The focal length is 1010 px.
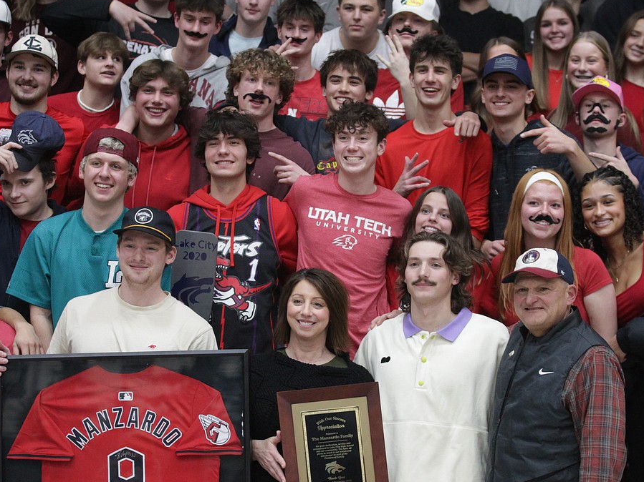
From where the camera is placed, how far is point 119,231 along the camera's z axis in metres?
4.81

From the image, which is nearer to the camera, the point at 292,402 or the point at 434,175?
the point at 292,402

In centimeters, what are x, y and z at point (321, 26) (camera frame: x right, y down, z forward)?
(0, -157, 740)

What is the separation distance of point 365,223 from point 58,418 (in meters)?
1.97

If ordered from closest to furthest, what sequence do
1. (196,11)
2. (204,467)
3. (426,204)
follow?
(204,467), (426,204), (196,11)

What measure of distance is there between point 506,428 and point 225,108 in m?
2.64

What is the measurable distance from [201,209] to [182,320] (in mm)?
885

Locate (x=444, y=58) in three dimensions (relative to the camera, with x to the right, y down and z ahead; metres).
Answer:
(0.76, -1.14, 6.26)

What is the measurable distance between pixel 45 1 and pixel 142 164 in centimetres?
281

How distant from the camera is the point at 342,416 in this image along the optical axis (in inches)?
175

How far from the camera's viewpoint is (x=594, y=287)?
5127 millimetres

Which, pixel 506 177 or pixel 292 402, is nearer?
pixel 292 402

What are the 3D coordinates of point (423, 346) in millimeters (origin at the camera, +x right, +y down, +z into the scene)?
(477, 499, 4742)

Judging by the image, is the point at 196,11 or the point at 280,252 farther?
the point at 196,11

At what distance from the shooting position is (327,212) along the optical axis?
18.1 ft

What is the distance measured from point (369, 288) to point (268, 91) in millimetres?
1554

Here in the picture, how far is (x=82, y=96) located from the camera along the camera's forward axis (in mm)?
6858

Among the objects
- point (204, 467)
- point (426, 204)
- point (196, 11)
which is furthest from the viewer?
point (196, 11)

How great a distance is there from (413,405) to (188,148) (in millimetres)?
2488

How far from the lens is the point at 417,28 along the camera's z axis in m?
7.33

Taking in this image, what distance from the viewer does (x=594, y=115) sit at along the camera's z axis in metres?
6.21

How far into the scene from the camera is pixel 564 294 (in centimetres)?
455

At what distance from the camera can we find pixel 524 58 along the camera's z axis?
7.13m
